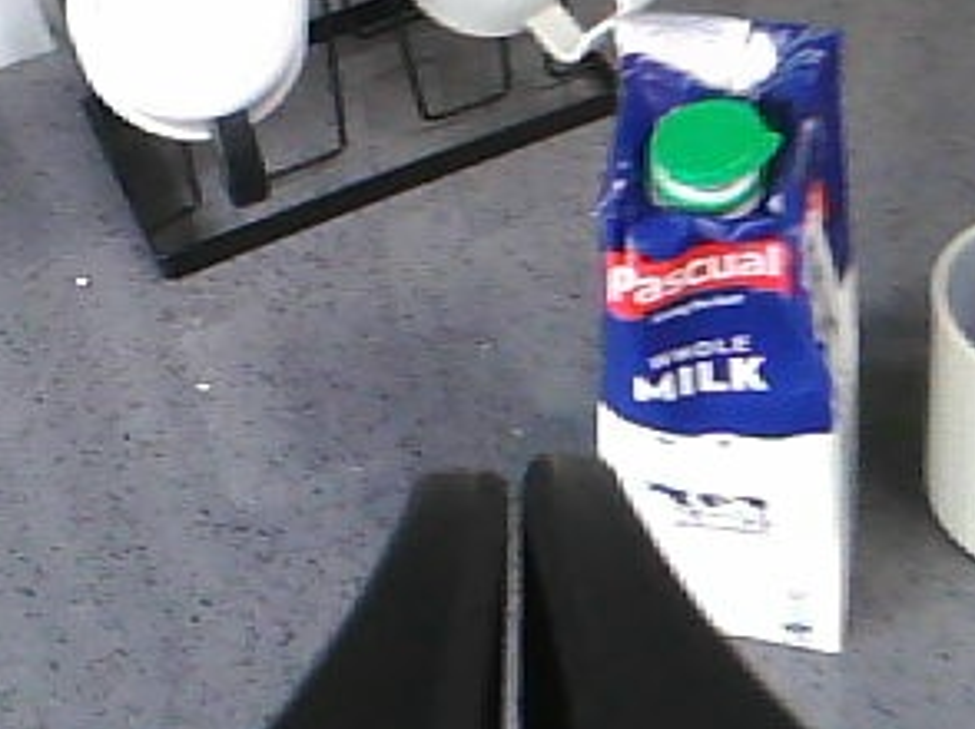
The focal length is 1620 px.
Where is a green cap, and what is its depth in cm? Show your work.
Pixel: (711, 147)
Edges: (648, 157), (771, 157)
Apparent size = 771 - 648 = 123 px
True size ≈ 3.3 cm
Distance from the camera = focal length × true size / apparent size = 1620 × 3.3 / 123 = 43.5 cm
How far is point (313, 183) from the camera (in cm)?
72.7
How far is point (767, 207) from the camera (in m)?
0.433
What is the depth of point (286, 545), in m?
0.583
